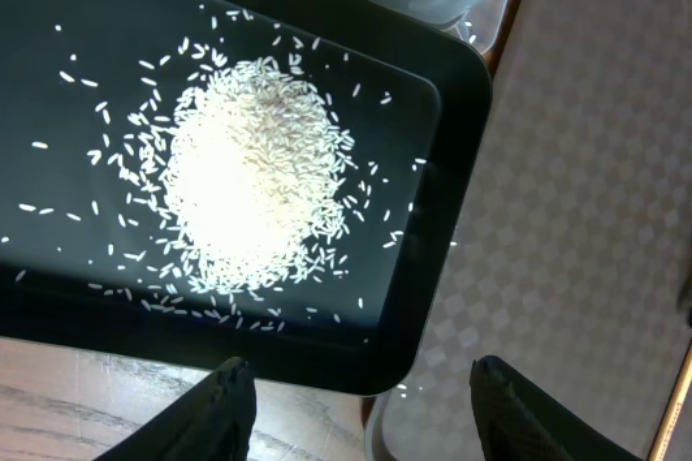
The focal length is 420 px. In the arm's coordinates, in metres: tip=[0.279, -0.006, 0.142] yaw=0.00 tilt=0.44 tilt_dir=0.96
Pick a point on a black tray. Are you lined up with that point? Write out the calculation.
Black tray: at (320, 354)
Going straight down, the gripper lands at: (288, 264)
Gap right in the picture ≈ 0.018 m
Gap up in the picture ≈ -0.053 m
Picture right, in the arm's axes = (cos(yaw), sin(yaw)) = (cos(0.00), sin(0.00)) = (1.000, 0.000)
Picture up, in the arm's axes = (-sin(yaw), cos(yaw)) = (0.000, 1.000)
Move = gap right × picture right + gap up × picture up = 0.018 × (1.000, 0.000) + (-0.053) × (0.000, 1.000) = (0.018, -0.053) m
New position = tip + move = (0.279, -0.006) + (0.018, -0.053) = (0.297, -0.059) m
Length of the move = √(0.018² + (-0.053)²) = 0.056 m
Lined up (within 0.02 m)? 0.056 ≥ 0.02, so no
